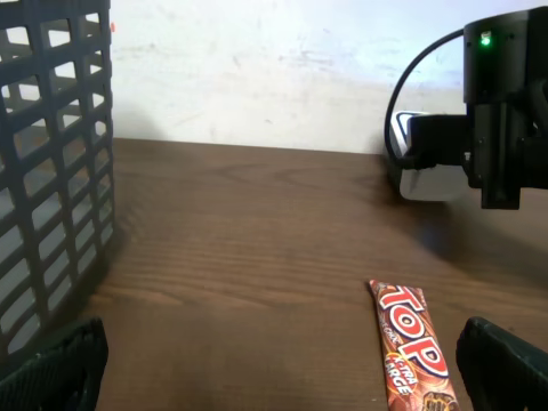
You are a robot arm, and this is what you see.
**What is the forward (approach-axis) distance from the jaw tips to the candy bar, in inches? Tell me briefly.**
Roughly 3.9 inches.

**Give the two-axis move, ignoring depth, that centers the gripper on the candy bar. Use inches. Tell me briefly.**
Approximately 3.8 inches to the right and 6.0 inches down.

